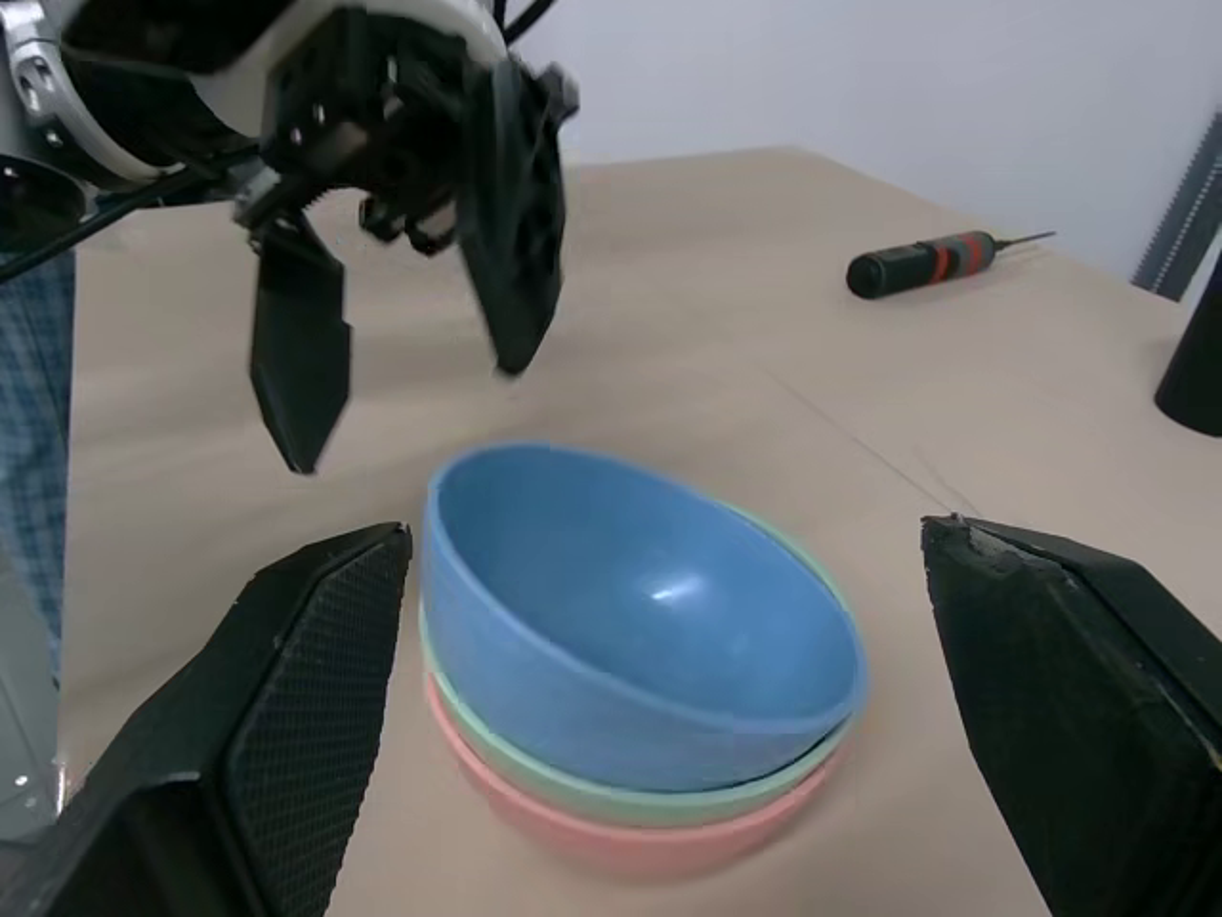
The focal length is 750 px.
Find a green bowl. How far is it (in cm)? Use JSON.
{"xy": [592, 801], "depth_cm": 18.3}
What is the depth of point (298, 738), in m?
0.067
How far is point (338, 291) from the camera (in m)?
0.217
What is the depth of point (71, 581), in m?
0.314
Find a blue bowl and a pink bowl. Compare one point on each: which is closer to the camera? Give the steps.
Blue bowl: at (634, 635), depth ~ 26.4 cm
Pink bowl: at (621, 851), depth ~ 20.0 cm
Compare the depths: 20.0 < 26.4
Closer: pink bowl
